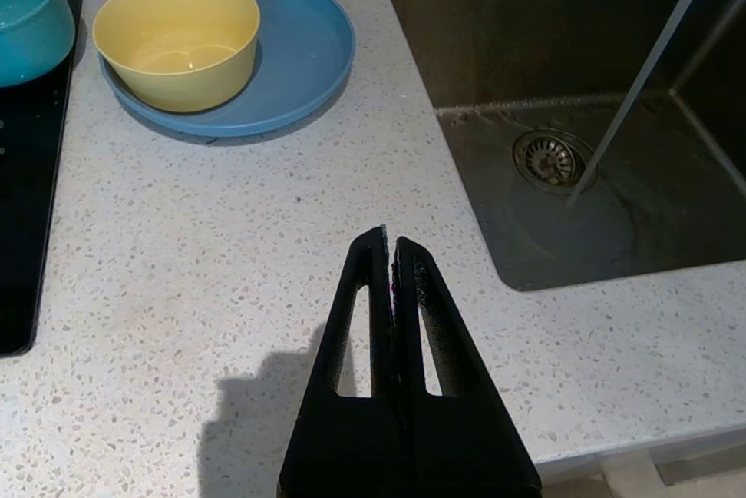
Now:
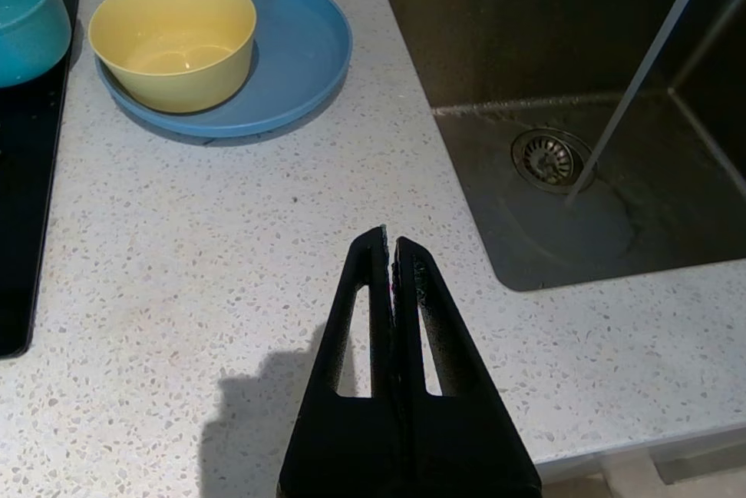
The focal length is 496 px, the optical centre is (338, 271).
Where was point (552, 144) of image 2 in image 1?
[553, 145]
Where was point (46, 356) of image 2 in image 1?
[50, 355]
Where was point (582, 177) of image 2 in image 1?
[584, 178]
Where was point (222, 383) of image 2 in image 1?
[225, 381]
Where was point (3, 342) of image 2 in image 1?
[6, 340]
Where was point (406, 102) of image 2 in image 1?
[409, 102]
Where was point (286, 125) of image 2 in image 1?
[289, 125]
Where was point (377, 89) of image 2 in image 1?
[380, 89]
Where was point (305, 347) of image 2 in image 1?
[307, 346]
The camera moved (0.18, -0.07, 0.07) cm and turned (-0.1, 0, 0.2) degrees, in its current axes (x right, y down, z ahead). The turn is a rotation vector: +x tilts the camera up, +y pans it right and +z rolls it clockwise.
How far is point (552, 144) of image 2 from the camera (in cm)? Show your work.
Same point in image 1: (553, 145)
Lens distortion: small
Without the rotation = (553, 145) rotated by (0.1, 0, -0.2) degrees = (553, 143)
Parallax in x = 553 - 552 = 1 px, too small to triangulate
Depth by eye ≈ 66.0 cm
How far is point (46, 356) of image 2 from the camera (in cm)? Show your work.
Same point in image 1: (50, 355)
Lens distortion: small
Without the rotation = (50, 355) rotated by (0.1, 0, -0.2) degrees = (50, 355)
Parallax in x = 50 - 46 = 4 px, too small to triangulate
Depth by eye ≈ 27.7 cm
